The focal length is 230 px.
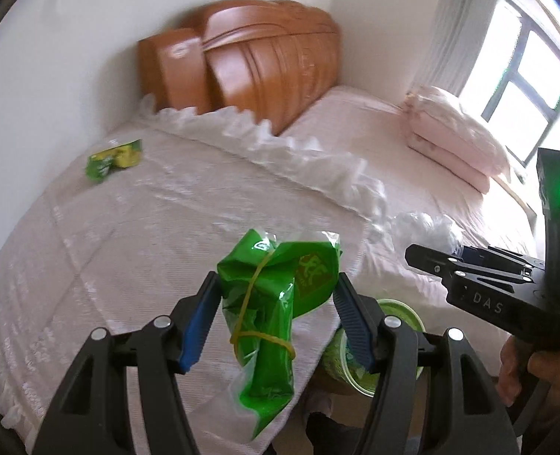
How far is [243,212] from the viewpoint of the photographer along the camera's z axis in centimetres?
28.6

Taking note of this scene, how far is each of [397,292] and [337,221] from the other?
0.463 metres

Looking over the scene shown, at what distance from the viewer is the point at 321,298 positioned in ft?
0.363

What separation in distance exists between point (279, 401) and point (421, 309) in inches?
27.42

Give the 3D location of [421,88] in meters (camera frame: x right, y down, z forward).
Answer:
(0.855, -0.824, 0.982)

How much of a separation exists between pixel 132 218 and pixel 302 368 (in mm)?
278

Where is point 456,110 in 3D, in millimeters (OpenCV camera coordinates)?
(937, -612, 811)

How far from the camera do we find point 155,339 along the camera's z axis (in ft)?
0.201

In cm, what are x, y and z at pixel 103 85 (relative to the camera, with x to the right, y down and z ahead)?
(-39.0, -31.3, 31.5)

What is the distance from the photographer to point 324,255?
0.334ft

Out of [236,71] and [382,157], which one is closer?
[236,71]

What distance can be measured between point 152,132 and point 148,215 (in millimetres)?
228

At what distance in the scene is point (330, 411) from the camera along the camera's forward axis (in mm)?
739

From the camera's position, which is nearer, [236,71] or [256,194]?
[256,194]

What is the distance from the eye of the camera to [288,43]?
696 millimetres

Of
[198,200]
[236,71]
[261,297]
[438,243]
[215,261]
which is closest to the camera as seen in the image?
[261,297]

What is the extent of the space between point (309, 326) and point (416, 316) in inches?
18.94

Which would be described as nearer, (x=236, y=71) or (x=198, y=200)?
(x=198, y=200)

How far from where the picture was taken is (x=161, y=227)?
0.861 feet

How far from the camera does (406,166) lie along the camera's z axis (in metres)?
0.949

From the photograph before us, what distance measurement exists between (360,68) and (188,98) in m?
1.472

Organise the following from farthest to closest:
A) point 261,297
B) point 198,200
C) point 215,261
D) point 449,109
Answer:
point 449,109
point 198,200
point 215,261
point 261,297

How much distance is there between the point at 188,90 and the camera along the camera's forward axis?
441 millimetres
